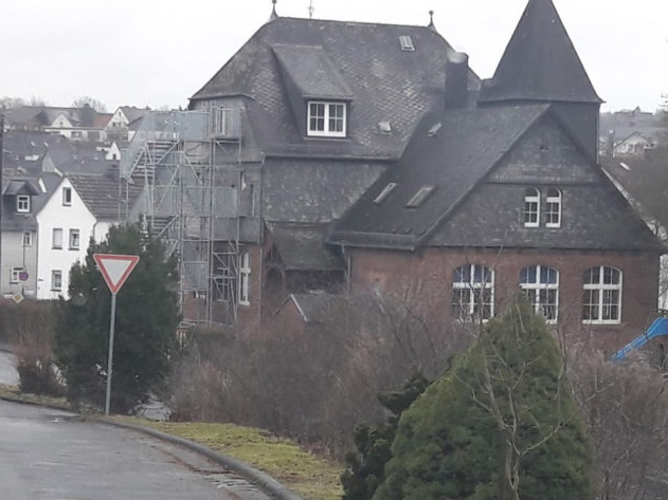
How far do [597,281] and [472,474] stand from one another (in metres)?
38.2

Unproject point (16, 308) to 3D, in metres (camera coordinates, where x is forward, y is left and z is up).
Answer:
(61.85, 12.91, -2.37)

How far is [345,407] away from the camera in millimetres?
19681

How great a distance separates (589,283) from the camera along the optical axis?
1874 inches

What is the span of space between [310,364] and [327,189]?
92.1 ft

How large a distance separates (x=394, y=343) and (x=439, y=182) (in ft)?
92.8

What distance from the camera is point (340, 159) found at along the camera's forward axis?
51.7m

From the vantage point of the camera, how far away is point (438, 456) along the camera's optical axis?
34.3 feet

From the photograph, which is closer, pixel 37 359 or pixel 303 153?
pixel 37 359

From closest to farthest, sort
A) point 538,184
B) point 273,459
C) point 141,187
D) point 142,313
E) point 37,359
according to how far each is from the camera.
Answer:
point 273,459 → point 142,313 → point 37,359 → point 538,184 → point 141,187

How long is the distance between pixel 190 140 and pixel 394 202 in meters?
8.32

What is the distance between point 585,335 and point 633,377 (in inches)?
499

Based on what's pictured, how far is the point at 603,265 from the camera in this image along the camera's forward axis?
47.6 m

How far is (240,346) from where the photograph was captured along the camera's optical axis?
27.4 metres

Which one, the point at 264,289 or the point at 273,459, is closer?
the point at 273,459

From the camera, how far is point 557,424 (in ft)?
33.2

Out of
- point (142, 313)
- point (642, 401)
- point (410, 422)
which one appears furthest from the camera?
point (142, 313)

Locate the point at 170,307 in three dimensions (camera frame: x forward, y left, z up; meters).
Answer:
(29.56, 3.17, -1.11)

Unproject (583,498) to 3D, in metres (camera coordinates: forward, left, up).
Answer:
(10.22, -1.69, -1.68)

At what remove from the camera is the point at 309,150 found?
51.9 meters

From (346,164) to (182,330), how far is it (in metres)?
13.6

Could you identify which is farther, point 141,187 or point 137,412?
point 141,187

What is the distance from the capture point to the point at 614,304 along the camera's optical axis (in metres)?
48.0
